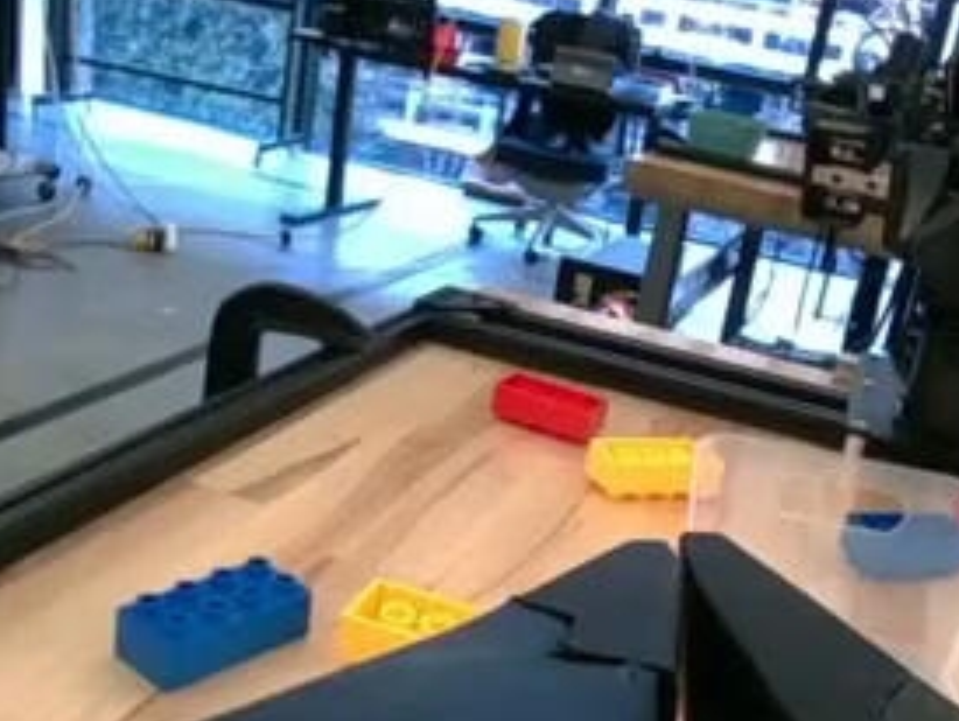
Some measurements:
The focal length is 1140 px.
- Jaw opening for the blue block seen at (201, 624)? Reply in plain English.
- From the image, the width of the blue block seen at (201, 624) is estimated at 34 millimeters.
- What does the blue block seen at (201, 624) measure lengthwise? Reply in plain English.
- The physical length of the blue block seen at (201, 624) comes to roughly 68 millimeters.
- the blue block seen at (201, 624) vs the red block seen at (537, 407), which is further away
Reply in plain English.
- Of the blue block seen at (201, 624) and the red block seen at (537, 407), the one with the larger depth is the red block.
